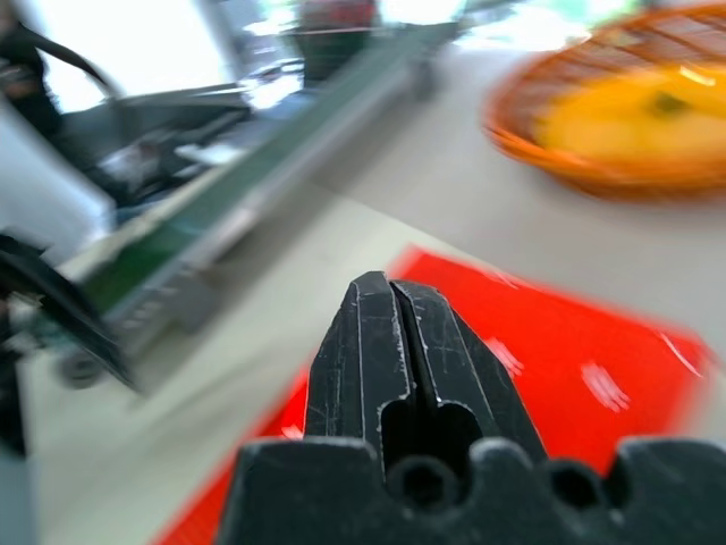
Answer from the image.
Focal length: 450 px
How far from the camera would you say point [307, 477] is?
52 mm
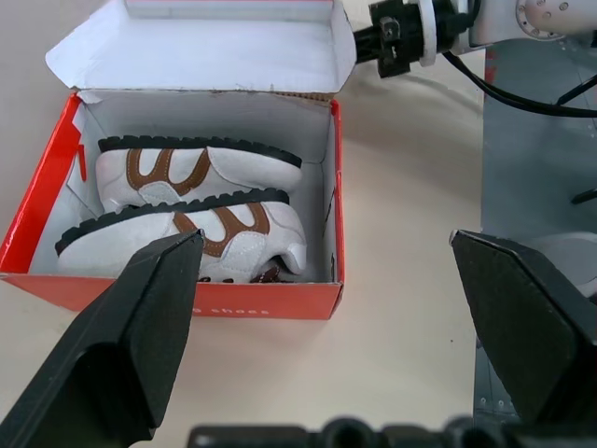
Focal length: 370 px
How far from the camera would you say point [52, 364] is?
57 mm
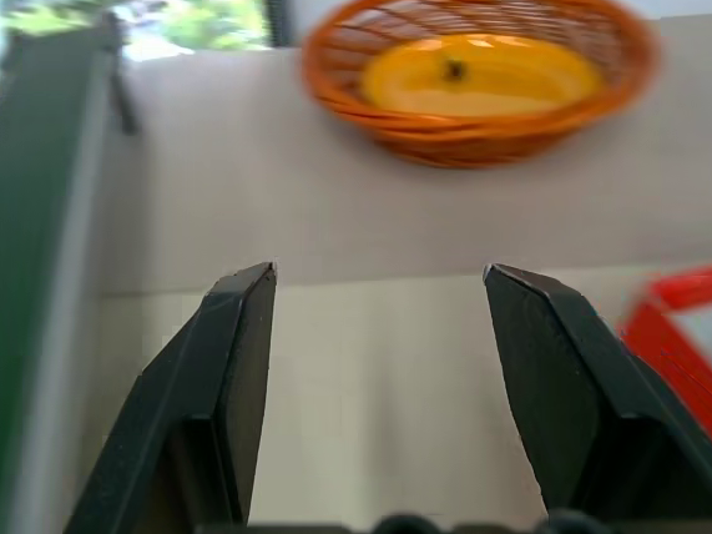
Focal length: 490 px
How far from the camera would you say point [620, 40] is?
391 mm
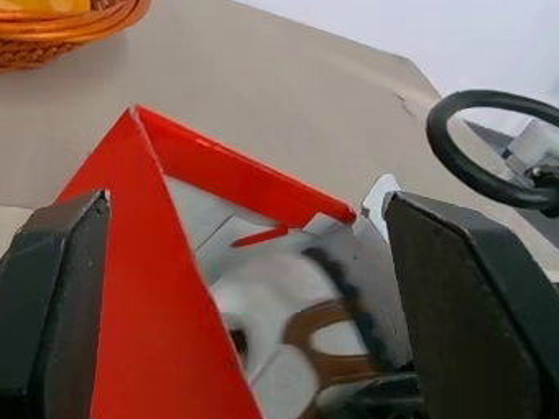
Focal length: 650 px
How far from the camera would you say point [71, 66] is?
438 mm
